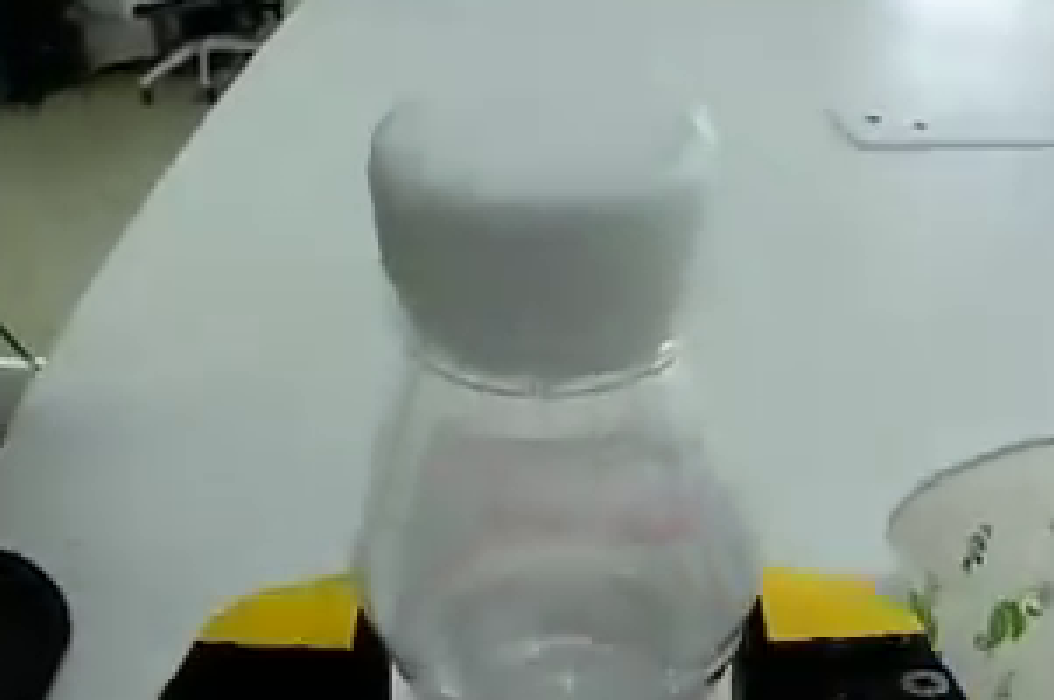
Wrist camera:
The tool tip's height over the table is nine centimetres.
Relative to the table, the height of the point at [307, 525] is zero centimetres.
